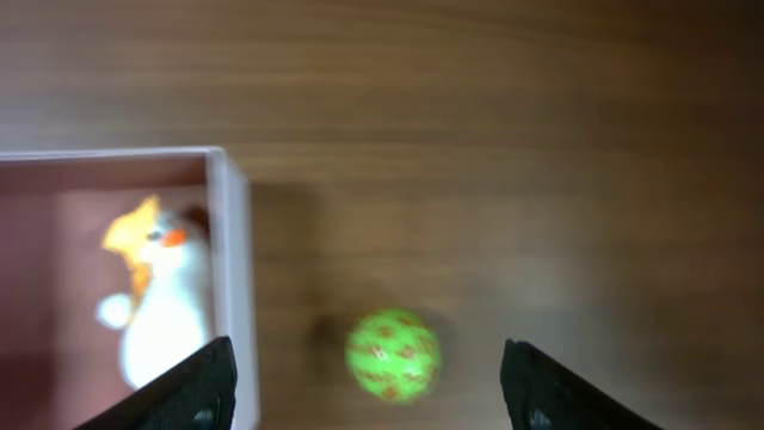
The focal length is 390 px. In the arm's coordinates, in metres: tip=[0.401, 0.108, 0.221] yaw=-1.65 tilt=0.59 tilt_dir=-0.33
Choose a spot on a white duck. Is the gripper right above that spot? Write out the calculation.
White duck: pixel (168, 330)
Going straight down, the gripper lands at: (333, 294)
Error right in the picture ≈ -0.103 m
Error up in the picture ≈ -0.016 m
Picture right, in the arm's axes = (cos(yaw), sin(yaw)) = (cos(-1.65), sin(-1.65)) = (-0.079, -0.997)
Picture up, in the arm's axes = (-sin(yaw), cos(yaw)) = (0.997, -0.079)
Move = error right × picture right + error up × picture up = -0.103 × (-0.079, -0.997) + (-0.016) × (0.997, -0.079) = (-0.008, 0.104) m
Target = tip + move = (0.401, 0.108) + (-0.008, 0.104) = (0.393, 0.212) m
Length of the move = √((-0.008)² + 0.104²) = 0.104 m
Lined up (within 0.02 m)? 0.104 ≥ 0.02, so no
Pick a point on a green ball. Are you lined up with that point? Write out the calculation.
Green ball: pixel (394, 348)
Going straight down, the gripper lands at: (333, 294)
Error right in the picture ≈ 0.039 m
Error up in the picture ≈ -0.032 m
Picture right, in the arm's axes = (cos(yaw), sin(yaw)) = (cos(-1.65), sin(-1.65)) = (-0.079, -0.997)
Picture up, in the arm's axes = (-sin(yaw), cos(yaw)) = (0.997, -0.079)
Move = error right × picture right + error up × picture up = 0.039 × (-0.079, -0.997) + (-0.032) × (0.997, -0.079) = (-0.035, -0.036) m
Target = tip + move = (0.401, 0.108) + (-0.035, -0.036) = (0.366, 0.072) m
Length of the move = √((-0.035)² + (-0.036)²) = 0.050 m
Lined up (within 0.02 m)? 0.050 ≥ 0.02, so no
